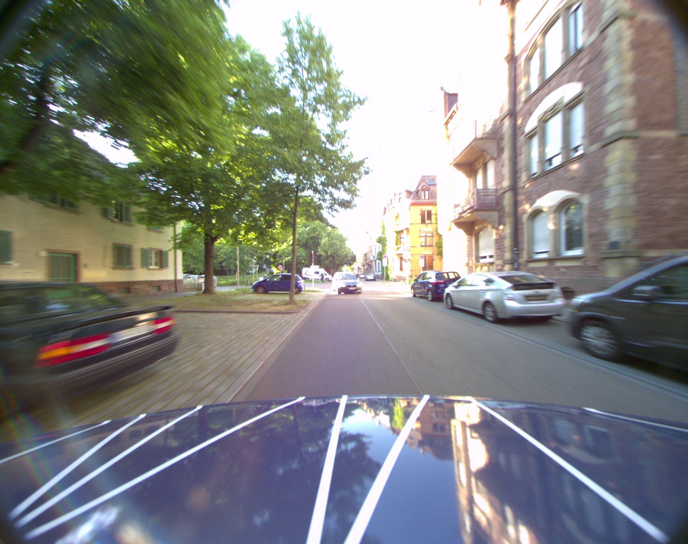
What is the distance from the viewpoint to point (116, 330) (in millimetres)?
2799

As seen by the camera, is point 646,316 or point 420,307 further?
point 420,307

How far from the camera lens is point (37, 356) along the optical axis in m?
2.13

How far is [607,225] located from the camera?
730cm

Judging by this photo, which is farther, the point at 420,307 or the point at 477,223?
the point at 477,223

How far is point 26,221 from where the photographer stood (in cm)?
1029

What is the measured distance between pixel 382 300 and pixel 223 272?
5566 centimetres

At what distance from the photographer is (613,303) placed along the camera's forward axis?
150 inches

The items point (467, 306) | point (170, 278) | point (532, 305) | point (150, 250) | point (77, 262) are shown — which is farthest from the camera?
point (170, 278)

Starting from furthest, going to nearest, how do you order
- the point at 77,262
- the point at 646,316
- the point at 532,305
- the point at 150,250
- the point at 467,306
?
the point at 150,250 → the point at 77,262 → the point at 467,306 → the point at 532,305 → the point at 646,316

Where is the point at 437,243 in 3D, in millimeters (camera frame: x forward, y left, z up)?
(35030, -13364, 4519)

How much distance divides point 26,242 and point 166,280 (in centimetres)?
820

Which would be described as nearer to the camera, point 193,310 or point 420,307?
point 193,310

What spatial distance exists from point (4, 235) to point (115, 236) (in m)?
4.78

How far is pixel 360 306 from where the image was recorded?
1168 centimetres

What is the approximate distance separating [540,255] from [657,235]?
3.43m

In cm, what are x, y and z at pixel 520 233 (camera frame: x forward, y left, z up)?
(1088, -790, 183)

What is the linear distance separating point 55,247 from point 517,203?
70.8 feet

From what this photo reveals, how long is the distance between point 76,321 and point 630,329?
7824mm

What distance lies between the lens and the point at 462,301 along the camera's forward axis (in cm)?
847

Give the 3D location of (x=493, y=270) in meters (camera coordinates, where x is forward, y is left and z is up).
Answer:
(12.54, -7.69, 0.21)

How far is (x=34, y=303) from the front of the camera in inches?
112

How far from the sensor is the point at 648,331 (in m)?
3.29
